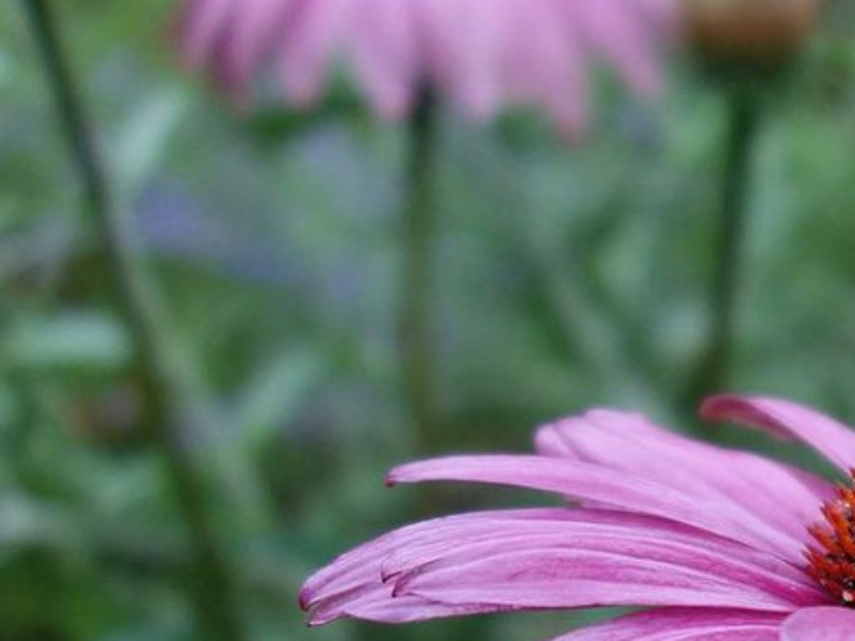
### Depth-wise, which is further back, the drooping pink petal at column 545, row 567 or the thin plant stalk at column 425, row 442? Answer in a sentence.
Of the two, the drooping pink petal at column 545, row 567 and the thin plant stalk at column 425, row 442, the farther is the thin plant stalk.

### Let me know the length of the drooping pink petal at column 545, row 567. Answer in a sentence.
The length of the drooping pink petal at column 545, row 567 is about 0.040 metres.

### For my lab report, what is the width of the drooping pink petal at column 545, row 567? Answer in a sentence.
To fit around the drooping pink petal at column 545, row 567, the fingers should spread 0.008 metres.

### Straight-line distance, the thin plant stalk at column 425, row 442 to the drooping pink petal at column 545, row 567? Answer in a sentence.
The segment joining the thin plant stalk at column 425, row 442 and the drooping pink petal at column 545, row 567 has a length of 0.187 metres.

